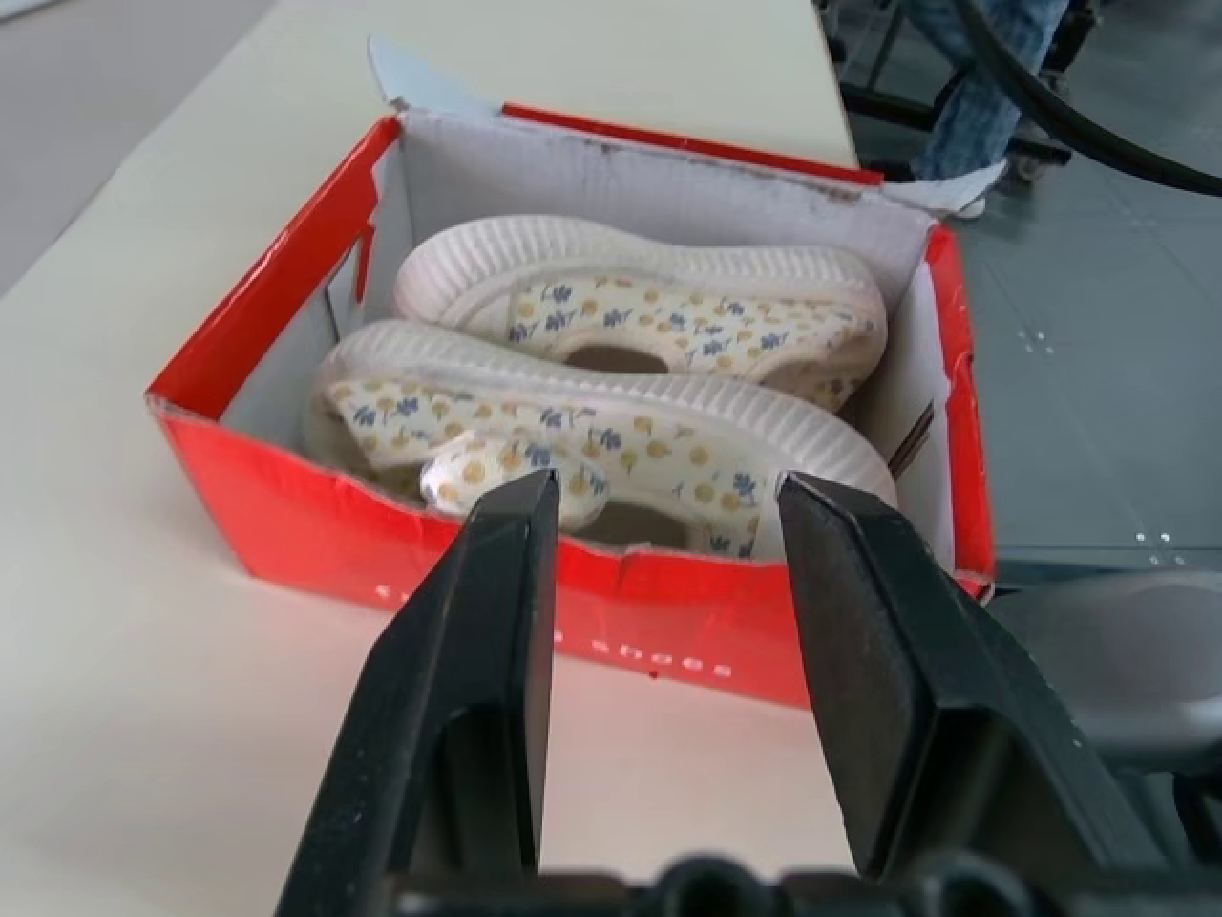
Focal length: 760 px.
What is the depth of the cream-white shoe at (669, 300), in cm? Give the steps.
True size ~ 15.0 cm
Endpoints: (410, 256), (884, 337)
Size in the image = sqrt((884 - 410)**2 + (337 - 256)**2) = 481 px
Distance from the camera = focal length * true size / size in the image = 760 * 15.0 / 481 = 23.7 cm
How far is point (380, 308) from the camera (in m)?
0.27
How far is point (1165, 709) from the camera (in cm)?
35.1
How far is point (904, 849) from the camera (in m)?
0.07
